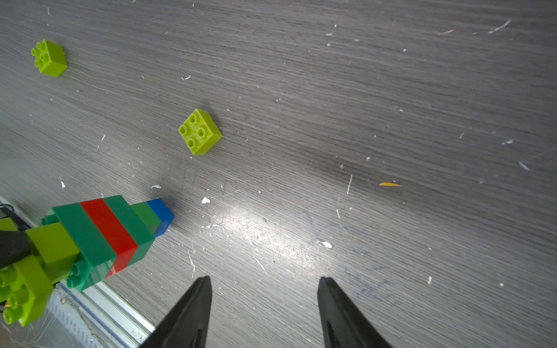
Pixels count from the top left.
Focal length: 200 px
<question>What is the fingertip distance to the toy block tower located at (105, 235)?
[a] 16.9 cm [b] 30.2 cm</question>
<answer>a</answer>
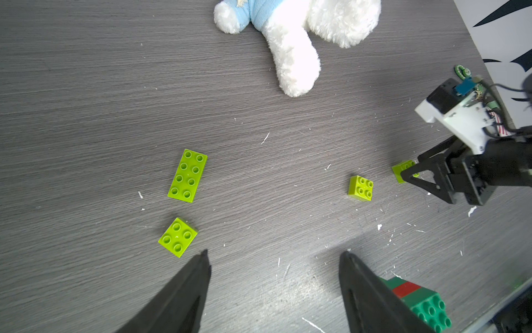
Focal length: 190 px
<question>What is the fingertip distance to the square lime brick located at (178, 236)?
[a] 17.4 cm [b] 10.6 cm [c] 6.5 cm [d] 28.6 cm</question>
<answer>a</answer>
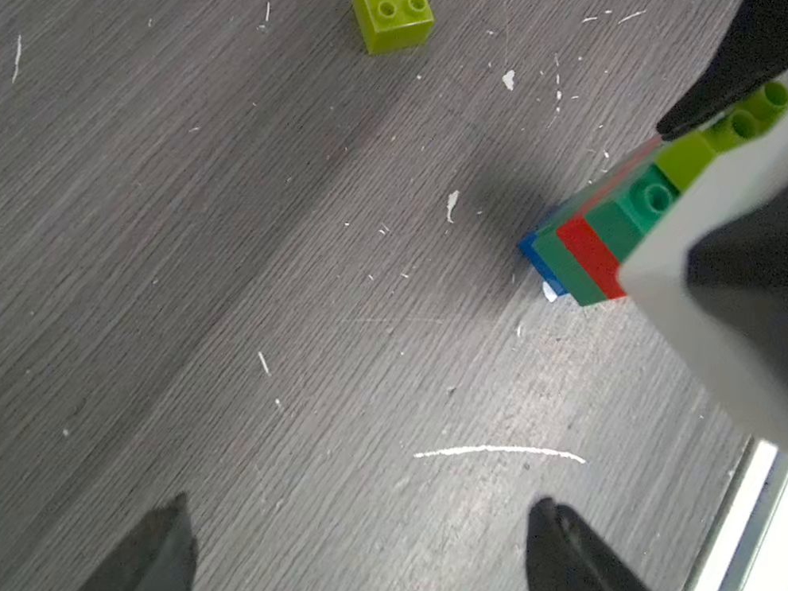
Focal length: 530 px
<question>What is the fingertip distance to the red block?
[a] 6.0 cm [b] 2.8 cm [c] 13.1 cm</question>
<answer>c</answer>
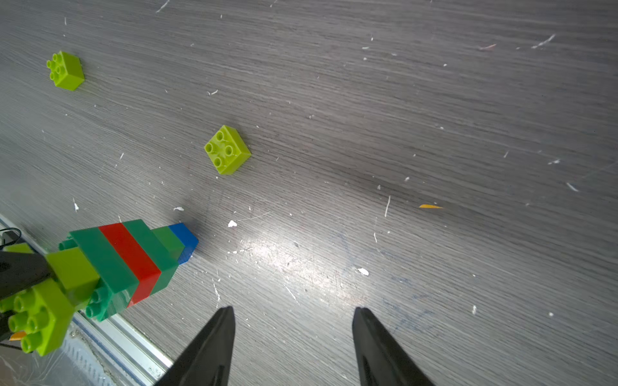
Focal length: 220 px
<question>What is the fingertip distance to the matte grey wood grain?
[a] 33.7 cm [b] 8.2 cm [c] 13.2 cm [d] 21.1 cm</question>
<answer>a</answer>
